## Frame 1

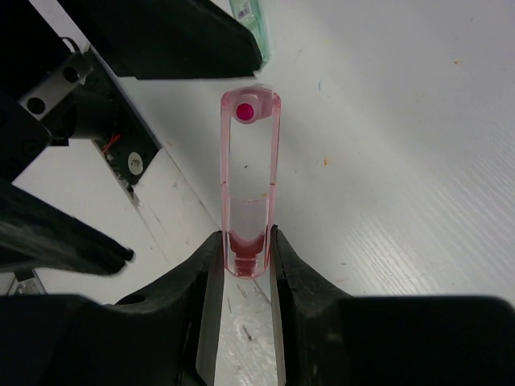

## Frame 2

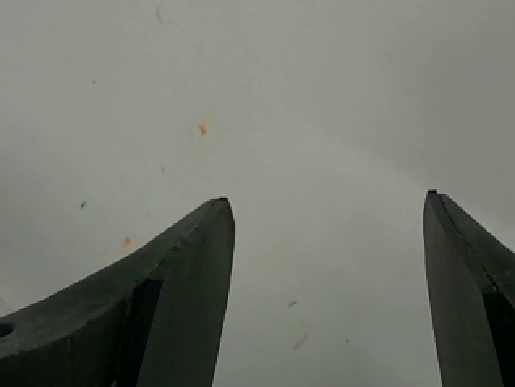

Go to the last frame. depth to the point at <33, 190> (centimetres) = 37.2
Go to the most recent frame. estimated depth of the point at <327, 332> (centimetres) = 27.2
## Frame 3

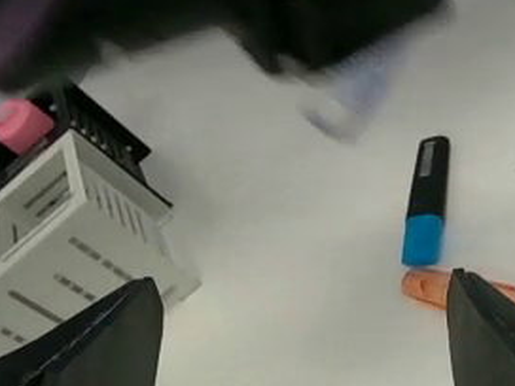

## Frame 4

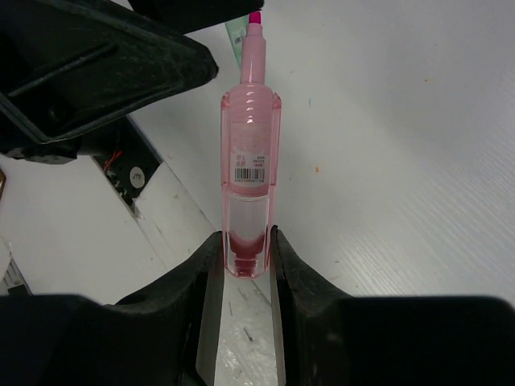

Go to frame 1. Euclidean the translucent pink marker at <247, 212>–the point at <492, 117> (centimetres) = 17.8
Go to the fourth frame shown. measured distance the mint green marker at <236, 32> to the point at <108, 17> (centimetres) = 24.4
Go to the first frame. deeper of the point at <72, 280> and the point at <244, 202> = point at <72, 280>
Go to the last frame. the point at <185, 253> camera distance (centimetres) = 41.3
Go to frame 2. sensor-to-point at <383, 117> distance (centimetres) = 25.7
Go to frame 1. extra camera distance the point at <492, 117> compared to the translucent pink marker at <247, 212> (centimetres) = 5.9
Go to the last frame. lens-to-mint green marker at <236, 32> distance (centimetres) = 32.4
